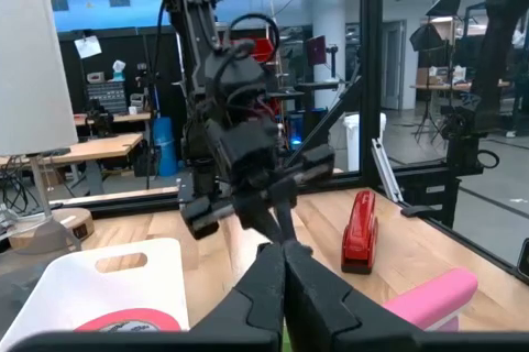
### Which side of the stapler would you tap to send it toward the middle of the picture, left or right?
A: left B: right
B

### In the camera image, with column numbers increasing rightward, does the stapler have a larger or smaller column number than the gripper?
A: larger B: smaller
A

